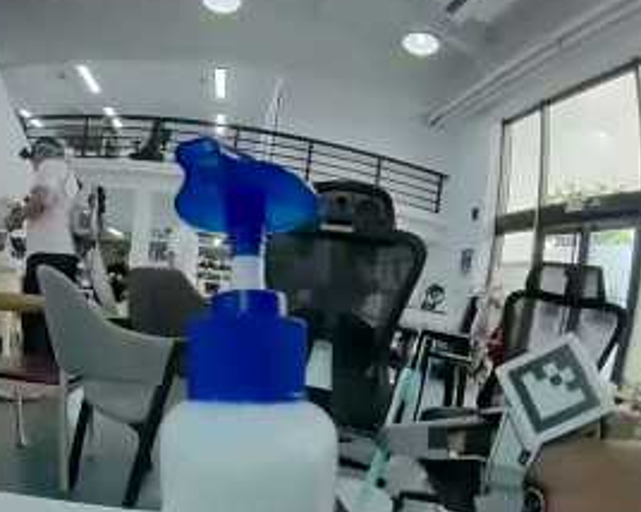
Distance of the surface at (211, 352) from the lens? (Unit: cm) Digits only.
8.4

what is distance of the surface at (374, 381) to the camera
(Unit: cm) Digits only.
116.7

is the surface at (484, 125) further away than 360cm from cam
yes

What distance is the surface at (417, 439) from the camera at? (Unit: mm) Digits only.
281

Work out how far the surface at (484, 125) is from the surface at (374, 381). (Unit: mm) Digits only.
6119

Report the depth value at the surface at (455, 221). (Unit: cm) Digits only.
624.0

